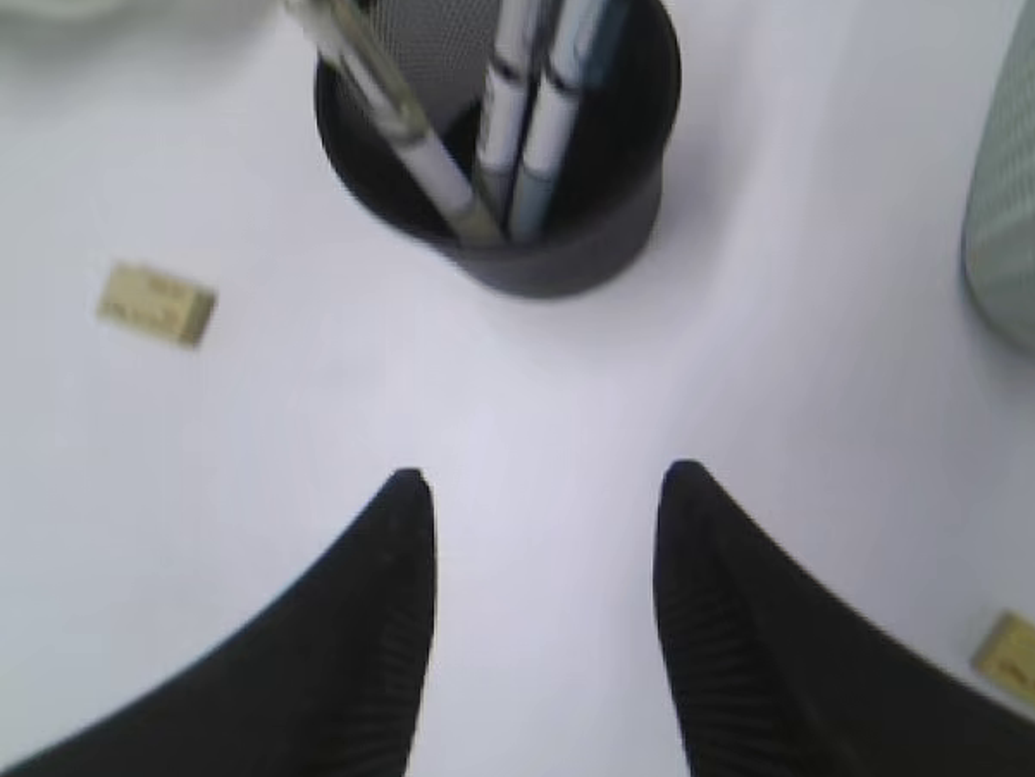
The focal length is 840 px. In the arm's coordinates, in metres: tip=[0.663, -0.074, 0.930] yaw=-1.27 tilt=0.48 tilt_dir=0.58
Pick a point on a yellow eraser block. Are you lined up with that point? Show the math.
Yellow eraser block: at (1020, 657)
Going straight down, the gripper lands at: (605, 450)
Gap right in the image ≈ 0.119 m
Gap up in the image ≈ -0.058 m
Image right, in the arm's axes = (cos(yaw), sin(yaw)) = (cos(-1.27), sin(-1.27)) = (0.296, -0.955)
Image up, in the arm's axes = (-sin(yaw), cos(yaw)) = (0.955, 0.296)
Move = gap right × image right + gap up × image up = 0.119 × (0.296, -0.955) + (-0.058) × (0.955, 0.296) = (-0.020, -0.131) m
New position = tip + move = (0.663, -0.074) + (-0.020, -0.131) = (0.643, -0.205) m
Distance to move = √((-0.020)² + (-0.131)²) = 0.133 m
Lined up (within 0.02 m)? 0.133 ≥ 0.02, so no
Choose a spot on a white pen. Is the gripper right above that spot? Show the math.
White pen: at (331, 19)
Going straight down, the gripper lands at: (605, 450)
Gap right in the image ≈ -0.052 m
Gap up in the image ≈ 0.099 m
Image right, in the arm's axes = (cos(yaw), sin(yaw)) = (cos(-1.27), sin(-1.27)) = (0.296, -0.955)
Image up, in the arm's axes = (-sin(yaw), cos(yaw)) = (0.955, 0.296)
Move = gap right × image right + gap up × image up = -0.052 × (0.296, -0.955) + 0.099 × (0.955, 0.296) = (0.079, 0.079) m
New position = tip + move = (0.663, -0.074) + (0.079, 0.079) = (0.742, 0.005) m
Distance to move = √(0.079² + 0.079²) = 0.112 m
Lined up (within 0.02 m)? 0.112 ≥ 0.02, so no
